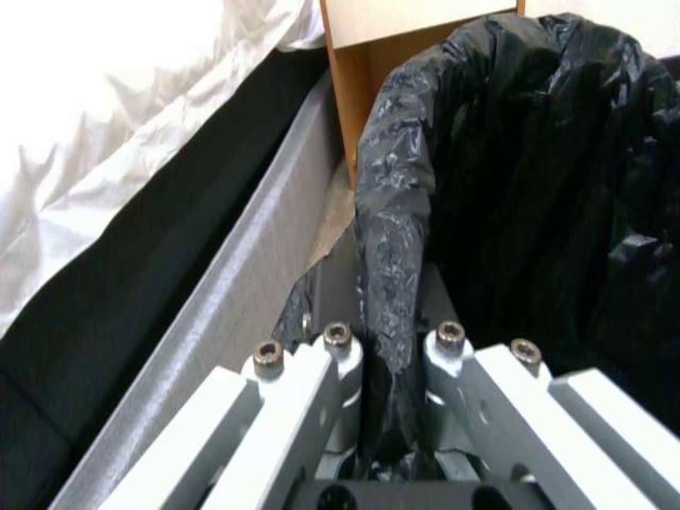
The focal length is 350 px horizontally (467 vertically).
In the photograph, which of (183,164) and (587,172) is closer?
(587,172)

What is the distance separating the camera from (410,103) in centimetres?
12.7

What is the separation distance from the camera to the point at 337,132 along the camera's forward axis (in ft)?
3.24

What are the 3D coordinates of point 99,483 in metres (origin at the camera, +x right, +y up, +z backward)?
(-0.228, -0.162, -0.323)

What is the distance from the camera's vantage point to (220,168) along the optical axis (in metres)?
0.54

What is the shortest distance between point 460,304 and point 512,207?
2.00 inches

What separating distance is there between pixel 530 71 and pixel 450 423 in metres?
0.13

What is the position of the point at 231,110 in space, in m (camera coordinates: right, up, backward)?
(-0.178, 0.176, -0.562)

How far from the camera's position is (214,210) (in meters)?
0.53

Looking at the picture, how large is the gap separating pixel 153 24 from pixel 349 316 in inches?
15.26

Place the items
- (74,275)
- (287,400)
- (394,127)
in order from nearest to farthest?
1. (287,400)
2. (394,127)
3. (74,275)

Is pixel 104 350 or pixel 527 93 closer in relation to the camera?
pixel 527 93

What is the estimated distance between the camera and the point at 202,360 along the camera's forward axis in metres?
0.43

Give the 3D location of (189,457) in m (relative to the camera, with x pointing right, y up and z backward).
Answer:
(-0.029, -0.029, -0.065)

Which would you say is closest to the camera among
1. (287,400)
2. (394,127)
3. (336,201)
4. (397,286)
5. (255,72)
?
(287,400)

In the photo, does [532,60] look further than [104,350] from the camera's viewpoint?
No

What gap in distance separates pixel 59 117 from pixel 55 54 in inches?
1.60

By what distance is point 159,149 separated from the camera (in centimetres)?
39.3

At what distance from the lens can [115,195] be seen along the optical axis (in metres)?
0.34

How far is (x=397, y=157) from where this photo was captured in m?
0.12

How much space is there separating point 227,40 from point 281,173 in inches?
8.30

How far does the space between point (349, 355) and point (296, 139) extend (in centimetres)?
69.1

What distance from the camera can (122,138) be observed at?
1.138ft
